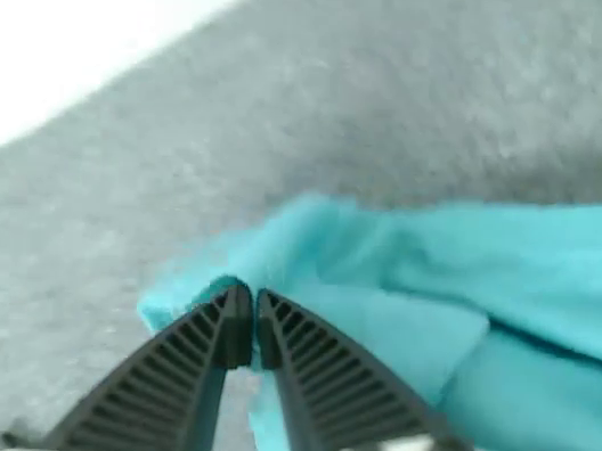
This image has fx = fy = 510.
Please report the distance between the lens and the spot at pixel (62, 145). approximately 382 mm
please estimate depth for the spot at pixel (447, 22) approximately 352 mm
For this image, determine the depth of the spot at pixel (180, 152). approximately 363 mm
Work out how far the spot at pixel (18, 357) is from the camera's viewpoint. approximately 344 mm
dist the spot at pixel (62, 145) to the spot at pixel (18, 357)? approximately 155 mm
